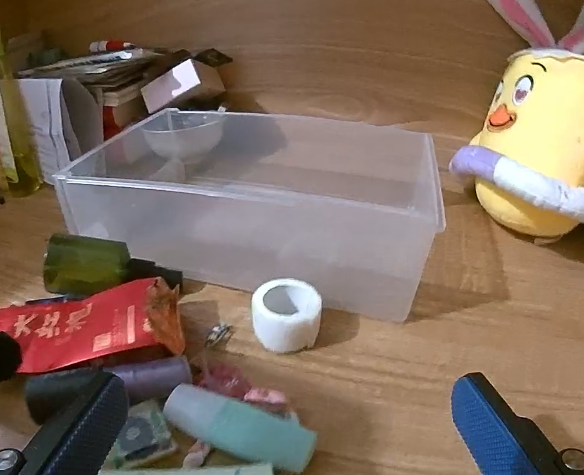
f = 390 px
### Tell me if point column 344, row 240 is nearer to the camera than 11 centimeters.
no

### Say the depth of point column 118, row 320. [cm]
19.3 centimeters

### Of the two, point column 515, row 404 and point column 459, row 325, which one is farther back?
point column 459, row 325

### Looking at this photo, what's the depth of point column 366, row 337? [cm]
22.0 centimeters

